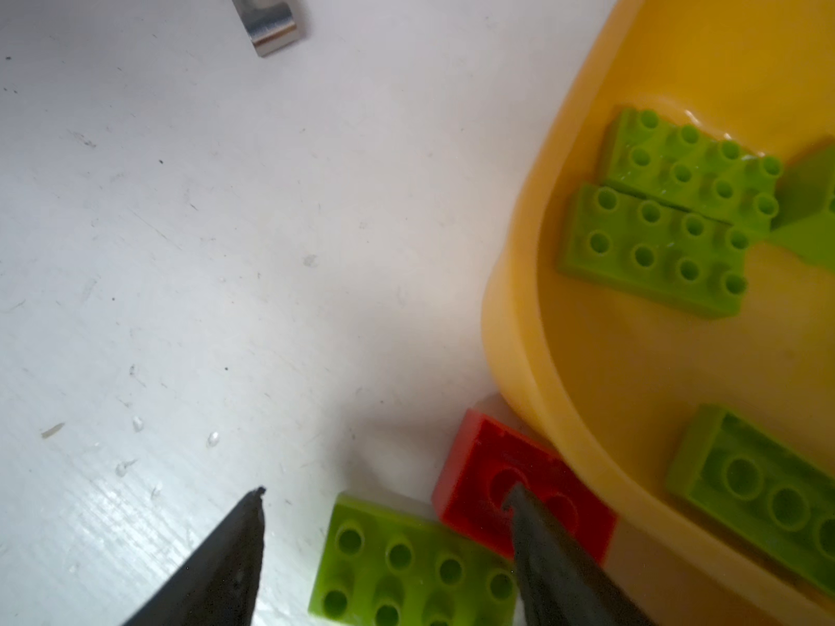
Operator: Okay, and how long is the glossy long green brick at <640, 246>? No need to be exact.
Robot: approx. 6 cm
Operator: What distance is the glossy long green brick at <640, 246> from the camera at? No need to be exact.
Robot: approx. 12 cm
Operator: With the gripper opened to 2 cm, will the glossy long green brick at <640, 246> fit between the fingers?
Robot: no
